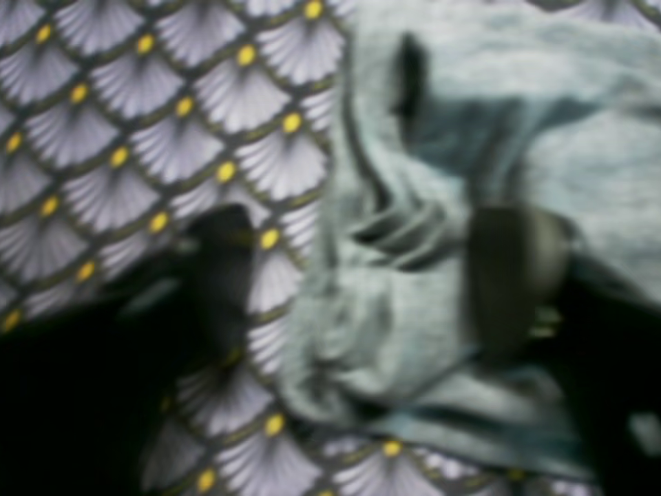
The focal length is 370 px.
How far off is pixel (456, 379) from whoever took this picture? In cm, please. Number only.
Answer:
9.1
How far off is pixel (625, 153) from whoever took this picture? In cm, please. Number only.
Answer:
9.5
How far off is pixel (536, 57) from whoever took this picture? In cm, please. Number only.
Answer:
10.9
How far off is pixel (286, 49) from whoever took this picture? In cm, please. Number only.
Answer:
12.4
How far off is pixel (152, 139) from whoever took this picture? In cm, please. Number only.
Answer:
12.8
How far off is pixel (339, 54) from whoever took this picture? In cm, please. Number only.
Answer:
12.1
